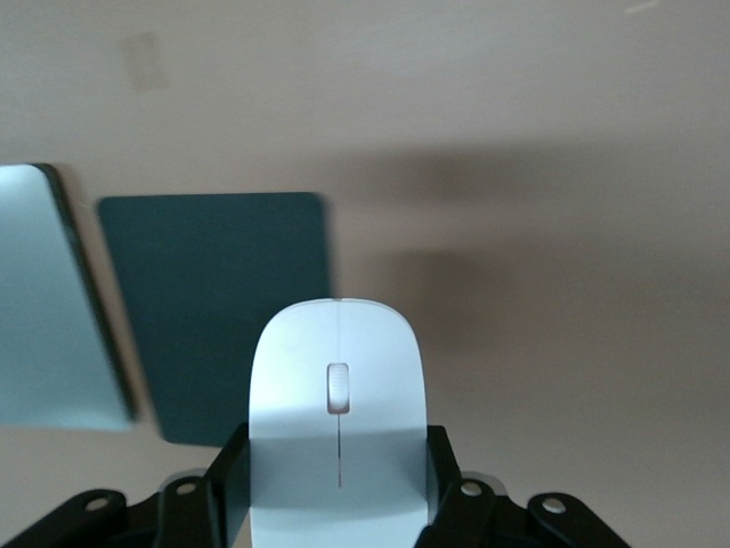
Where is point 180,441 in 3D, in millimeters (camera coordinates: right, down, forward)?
(-155, 134, 363)

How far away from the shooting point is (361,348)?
14.8 centimetres

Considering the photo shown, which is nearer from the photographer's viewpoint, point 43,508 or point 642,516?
point 642,516

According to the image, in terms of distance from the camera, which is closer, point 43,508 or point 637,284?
point 637,284

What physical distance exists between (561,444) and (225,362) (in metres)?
0.245

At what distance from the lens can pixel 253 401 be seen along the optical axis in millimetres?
148

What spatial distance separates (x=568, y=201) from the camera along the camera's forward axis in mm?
242

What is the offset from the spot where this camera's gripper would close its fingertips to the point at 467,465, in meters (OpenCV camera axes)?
(0.083, 0.075, 0.160)

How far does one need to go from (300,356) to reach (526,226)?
0.534 ft

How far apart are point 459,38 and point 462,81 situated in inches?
0.80

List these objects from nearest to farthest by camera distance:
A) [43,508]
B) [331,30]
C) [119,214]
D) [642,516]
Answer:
1. [331,30]
2. [119,214]
3. [642,516]
4. [43,508]

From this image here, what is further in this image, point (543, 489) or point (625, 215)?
point (543, 489)

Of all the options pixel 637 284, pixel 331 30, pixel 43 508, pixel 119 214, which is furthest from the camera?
pixel 43 508

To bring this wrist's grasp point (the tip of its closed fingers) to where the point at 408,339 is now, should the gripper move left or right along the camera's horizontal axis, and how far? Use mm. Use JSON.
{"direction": "right", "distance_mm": 24}

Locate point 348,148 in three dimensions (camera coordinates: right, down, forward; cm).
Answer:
(-1.1, -7.4, 25.1)

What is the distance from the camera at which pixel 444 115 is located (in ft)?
0.774

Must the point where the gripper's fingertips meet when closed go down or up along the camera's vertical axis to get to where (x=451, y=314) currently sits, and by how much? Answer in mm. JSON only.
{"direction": "up", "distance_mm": 40}

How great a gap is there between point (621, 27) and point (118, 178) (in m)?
0.295

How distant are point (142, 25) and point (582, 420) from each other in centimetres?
36.1

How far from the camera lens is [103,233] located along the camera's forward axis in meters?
0.299

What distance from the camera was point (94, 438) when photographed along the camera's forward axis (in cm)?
38.0

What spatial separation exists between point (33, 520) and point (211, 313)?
341mm

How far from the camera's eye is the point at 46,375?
0.348 meters

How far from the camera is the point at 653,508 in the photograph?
12.30 inches

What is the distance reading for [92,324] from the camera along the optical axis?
32.0cm

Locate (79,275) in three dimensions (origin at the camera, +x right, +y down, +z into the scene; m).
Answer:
(-0.202, -0.002, 0.305)

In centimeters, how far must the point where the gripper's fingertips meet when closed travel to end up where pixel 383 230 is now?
13.8
